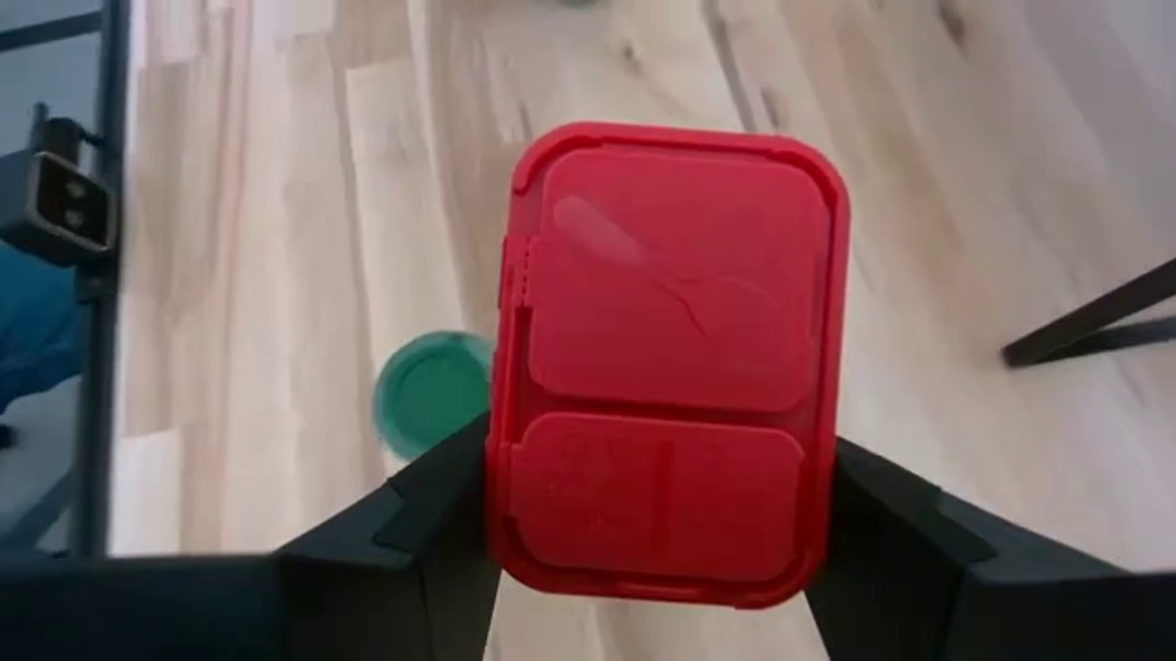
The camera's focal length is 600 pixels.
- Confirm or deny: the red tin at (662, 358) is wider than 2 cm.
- yes
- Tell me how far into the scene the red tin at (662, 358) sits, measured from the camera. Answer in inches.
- around 3.1 in
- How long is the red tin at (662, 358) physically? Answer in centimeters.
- around 6.5 cm
